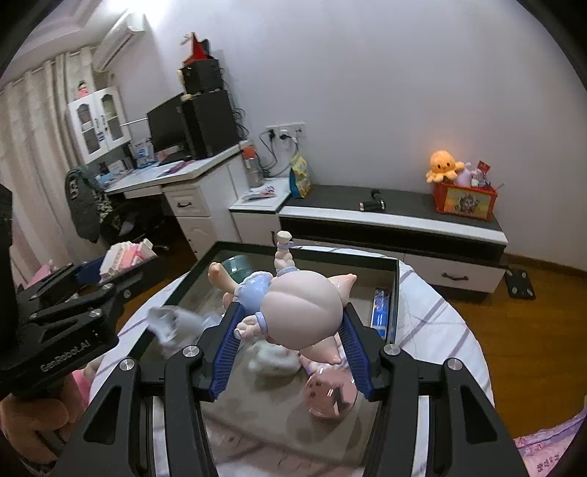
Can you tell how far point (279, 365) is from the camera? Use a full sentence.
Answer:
From where the picture was taken, point (279, 365) is about 7.9 inches away.
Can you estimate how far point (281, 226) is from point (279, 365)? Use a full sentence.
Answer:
From point (279, 365) to point (281, 226) it is 40.3 inches.
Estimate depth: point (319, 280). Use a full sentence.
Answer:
Point (319, 280) has a depth from the camera of 4.0 inches.
